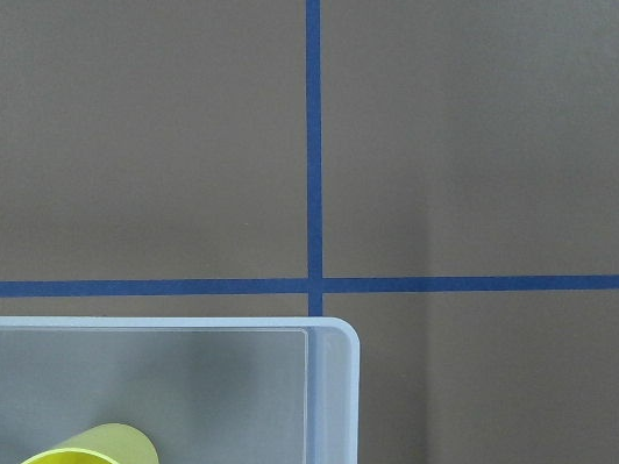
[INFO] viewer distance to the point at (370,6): 0.380 meters
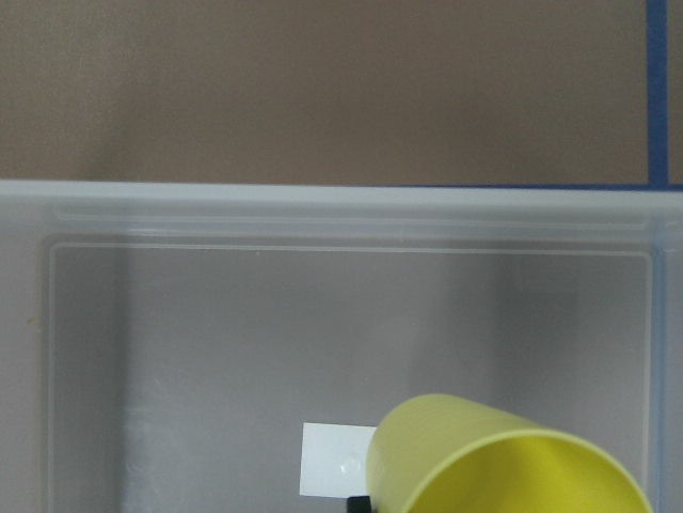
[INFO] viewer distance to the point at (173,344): 0.242 meters
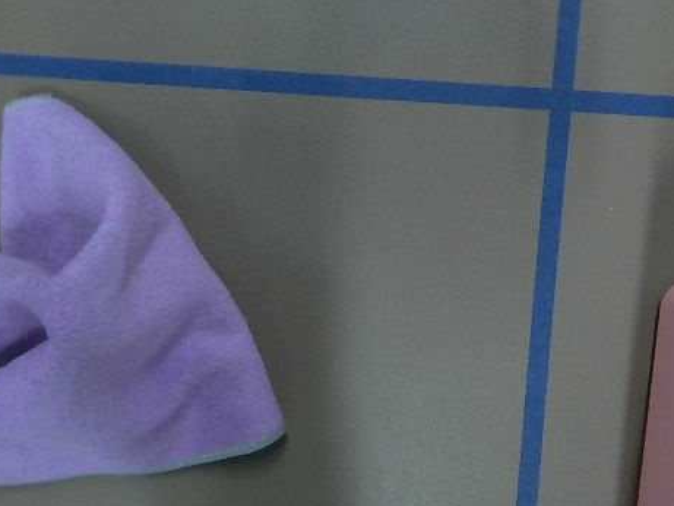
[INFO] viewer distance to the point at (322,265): 0.326 meters
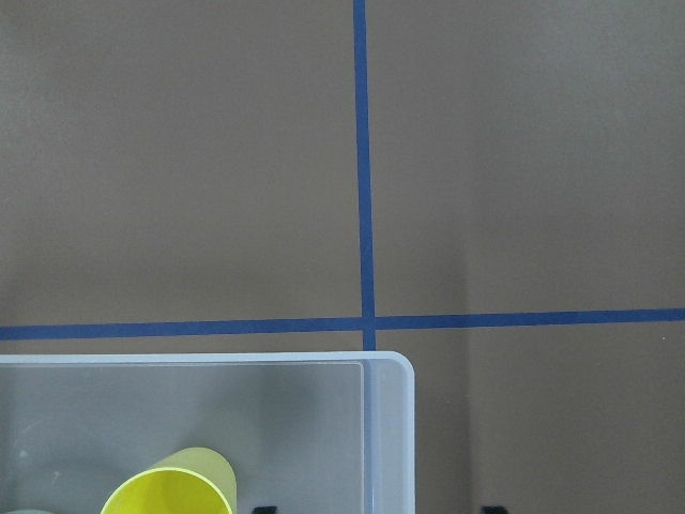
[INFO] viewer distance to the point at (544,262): 0.400 meters
